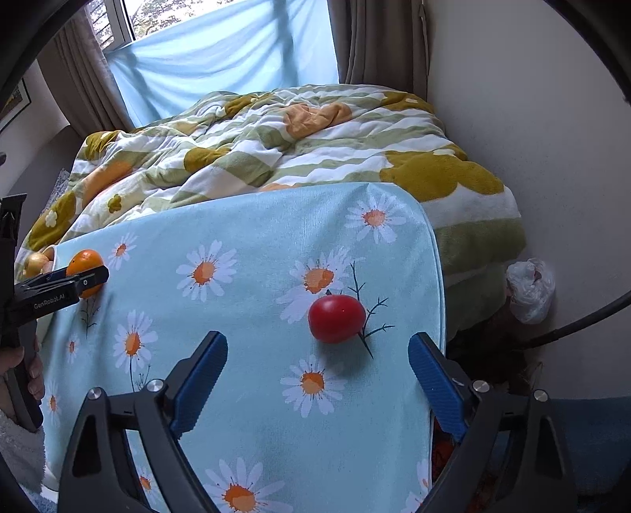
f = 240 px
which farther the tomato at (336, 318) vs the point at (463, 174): the point at (463, 174)
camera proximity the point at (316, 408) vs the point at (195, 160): the point at (316, 408)
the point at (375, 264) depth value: 18 cm
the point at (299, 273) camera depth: 18 cm
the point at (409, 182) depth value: 36 cm
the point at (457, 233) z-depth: 31 cm
